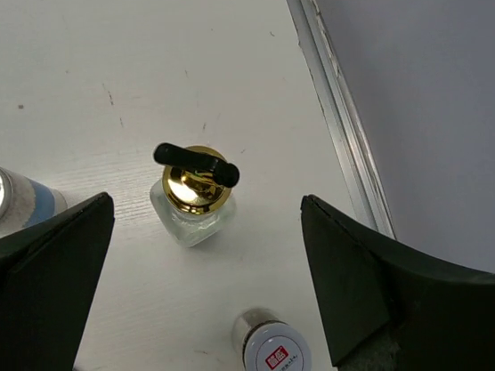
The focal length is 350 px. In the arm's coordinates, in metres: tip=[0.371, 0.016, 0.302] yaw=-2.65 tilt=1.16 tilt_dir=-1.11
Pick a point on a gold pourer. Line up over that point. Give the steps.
Gold pourer: at (189, 170)
Spot straight below the gripper: (205, 208)
Error right in the image ~ -0.009 m
Error up in the image ~ 0.011 m
Image right, in the arm's axes = (cos(yaw), sin(yaw)) = (cos(-2.65), sin(-2.65)) = (-0.882, -0.472)
Image up, in the arm's axes = (-sin(yaw), cos(yaw)) = (0.472, -0.882)
Move = error right * image right + error up * image up = -0.009 * (-0.882, -0.472) + 0.011 * (0.472, -0.882) = (0.013, -0.005) m
Target = tip + move = (0.371, 0.016) + (0.013, -0.005) = (0.384, 0.011) m
Length of the move = sqrt(0.013**2 + (-0.005)**2) = 0.014 m
Lined up already (within 0.02 m)? 0.014 < 0.02, so yes
